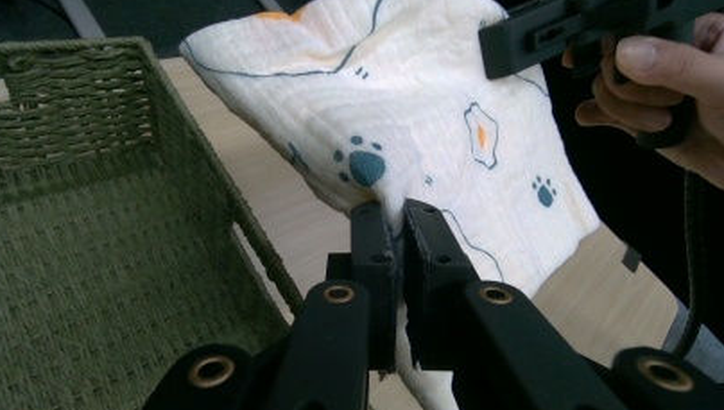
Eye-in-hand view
(1) Tell me which of the spot at pixel (447, 267) and the basket at (86, 215) sits nearer to the lens.
Solution: the spot at pixel (447, 267)
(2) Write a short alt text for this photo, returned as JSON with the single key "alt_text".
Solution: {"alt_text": "A black gripper pinches a white printed cloth beside a green woven basket."}
(3) Distance of the fabric at (413, 165) from the lens in cm?
Solution: 13.5 cm
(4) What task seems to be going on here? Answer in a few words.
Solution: Handling a cloth with grippers
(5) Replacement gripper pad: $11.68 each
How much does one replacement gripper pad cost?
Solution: One replacement gripper pad costs $11.68.
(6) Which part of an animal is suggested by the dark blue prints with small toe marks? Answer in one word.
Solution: Paw
(7) the depth at the cloth at (427, 108) in cm?
Solution: 16.5 cm
